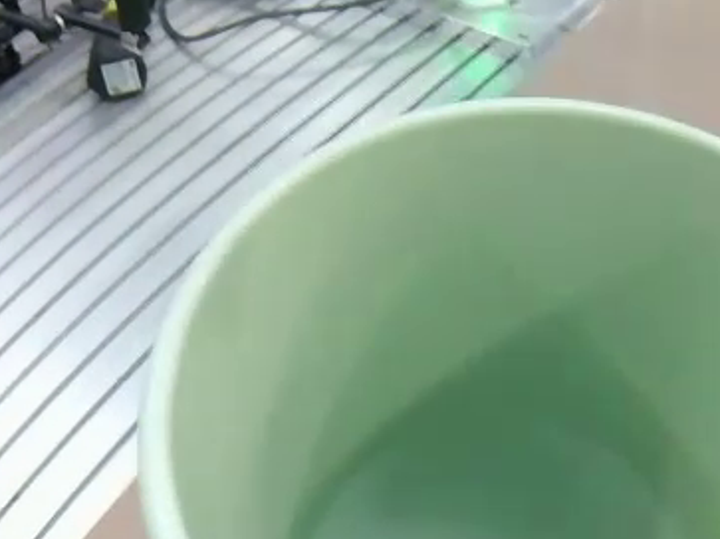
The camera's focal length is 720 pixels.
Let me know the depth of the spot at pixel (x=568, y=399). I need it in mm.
From the viewpoint of this photo, the spot at pixel (x=568, y=399) is 114 mm away.
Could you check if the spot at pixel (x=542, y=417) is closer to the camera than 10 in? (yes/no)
yes
